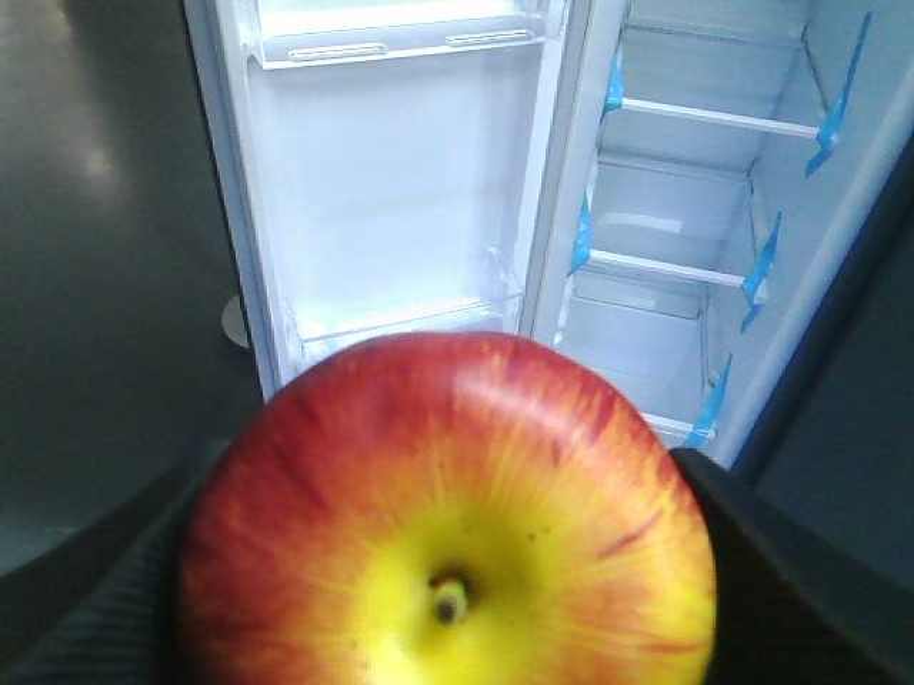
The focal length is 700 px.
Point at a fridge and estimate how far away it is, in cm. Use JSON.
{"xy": [636, 186], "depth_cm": 138.7}
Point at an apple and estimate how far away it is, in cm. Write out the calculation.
Location: (449, 507)
Edge pixels: (196, 508), (697, 508)
Size in the image = 697 - 196 = 501 px
Actual size ≈ 6.5 cm
Distance = focal length × actual size / size in the image = 700 × 6.5 / 501 = 9.1 cm
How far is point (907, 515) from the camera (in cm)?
105.2
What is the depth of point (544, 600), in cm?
8.5
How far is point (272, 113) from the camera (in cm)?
64.9
